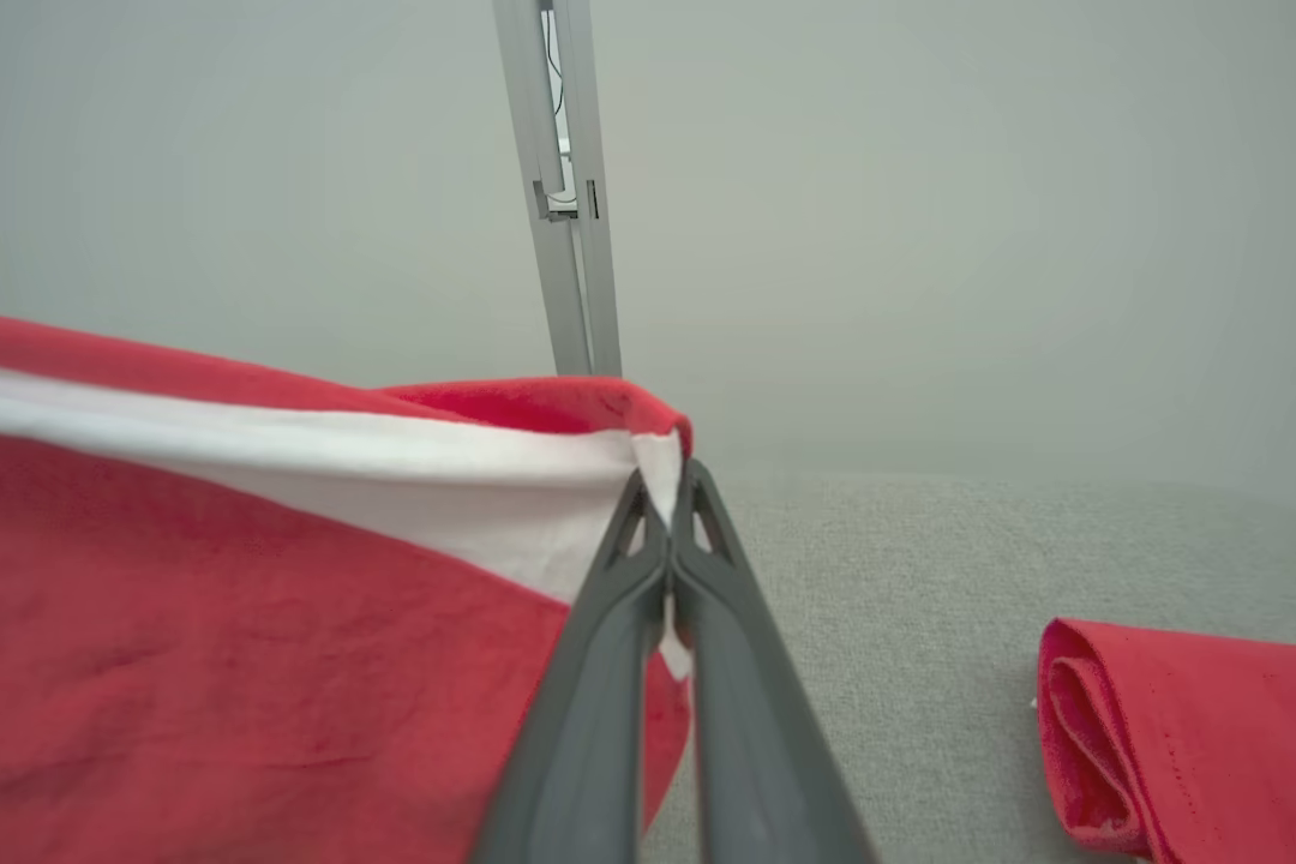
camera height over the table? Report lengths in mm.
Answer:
About 203 mm
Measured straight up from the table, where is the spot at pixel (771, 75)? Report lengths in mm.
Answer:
About 225 mm
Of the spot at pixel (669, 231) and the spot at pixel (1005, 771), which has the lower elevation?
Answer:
The spot at pixel (1005, 771)
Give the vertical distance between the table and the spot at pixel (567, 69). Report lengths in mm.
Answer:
About 232 mm
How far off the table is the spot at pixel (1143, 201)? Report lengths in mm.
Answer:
About 134 mm
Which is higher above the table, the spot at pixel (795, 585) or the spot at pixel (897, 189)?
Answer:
The spot at pixel (897, 189)
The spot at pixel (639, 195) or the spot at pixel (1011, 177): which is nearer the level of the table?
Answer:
The spot at pixel (639, 195)
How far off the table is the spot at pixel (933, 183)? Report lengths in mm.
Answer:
About 143 mm
